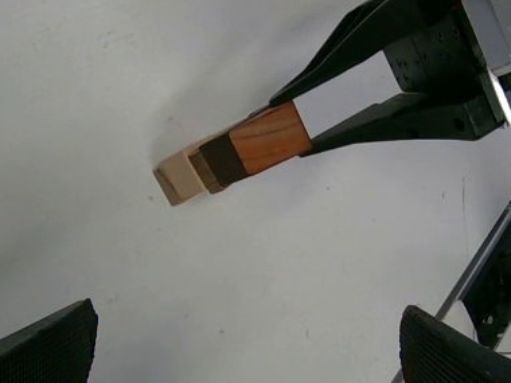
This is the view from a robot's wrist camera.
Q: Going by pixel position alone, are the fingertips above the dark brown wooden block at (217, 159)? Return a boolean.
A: False.
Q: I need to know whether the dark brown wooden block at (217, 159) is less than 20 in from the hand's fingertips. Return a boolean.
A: True
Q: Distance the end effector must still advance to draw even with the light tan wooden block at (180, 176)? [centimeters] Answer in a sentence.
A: The gripper's remaining advance to be level with the light tan wooden block at (180, 176) is 18.4 cm.
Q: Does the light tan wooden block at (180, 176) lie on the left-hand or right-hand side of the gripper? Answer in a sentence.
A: With the gripper as reference, the light tan wooden block at (180, 176) sits to the left.
